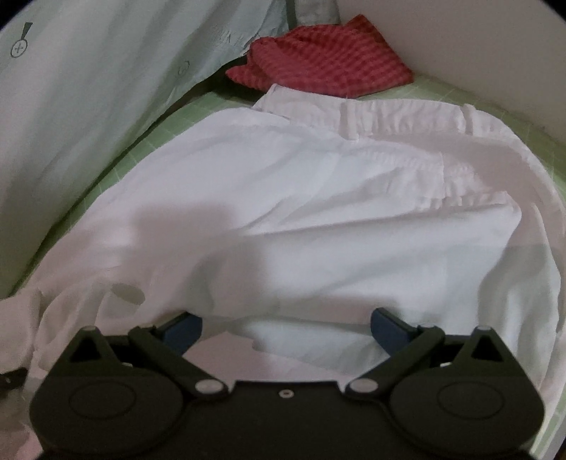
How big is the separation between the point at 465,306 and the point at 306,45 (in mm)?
400

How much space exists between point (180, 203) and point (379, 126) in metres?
0.201

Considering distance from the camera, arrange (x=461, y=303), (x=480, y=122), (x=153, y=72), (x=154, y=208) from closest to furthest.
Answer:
(x=461, y=303) → (x=480, y=122) → (x=154, y=208) → (x=153, y=72)

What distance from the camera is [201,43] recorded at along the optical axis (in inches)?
12.16

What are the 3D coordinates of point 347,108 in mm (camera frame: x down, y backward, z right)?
(-137, -234, 58)

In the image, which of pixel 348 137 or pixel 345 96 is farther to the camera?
pixel 345 96

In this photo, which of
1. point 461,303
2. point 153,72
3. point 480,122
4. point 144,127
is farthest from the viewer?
point 144,127

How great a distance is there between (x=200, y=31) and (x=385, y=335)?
445 mm

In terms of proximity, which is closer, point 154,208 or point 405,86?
point 154,208

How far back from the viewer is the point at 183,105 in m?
0.425

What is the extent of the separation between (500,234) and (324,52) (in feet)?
1.134

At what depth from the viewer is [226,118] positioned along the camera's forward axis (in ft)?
0.941

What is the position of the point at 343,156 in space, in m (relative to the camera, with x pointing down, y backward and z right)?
(-0.079, -0.223, 0.048)

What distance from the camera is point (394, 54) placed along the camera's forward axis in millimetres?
339

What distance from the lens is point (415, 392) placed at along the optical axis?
0.161 ft

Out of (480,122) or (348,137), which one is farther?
(348,137)

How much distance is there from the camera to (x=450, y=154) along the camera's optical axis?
0.622 ft

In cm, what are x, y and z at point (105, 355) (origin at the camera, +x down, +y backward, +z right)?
(3.2, -5.9, -5.4)

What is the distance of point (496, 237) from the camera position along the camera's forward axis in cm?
14.2

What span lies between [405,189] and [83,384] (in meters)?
0.218

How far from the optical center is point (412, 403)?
0.150 feet

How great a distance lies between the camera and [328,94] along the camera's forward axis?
28.0 cm

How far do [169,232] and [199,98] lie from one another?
354mm
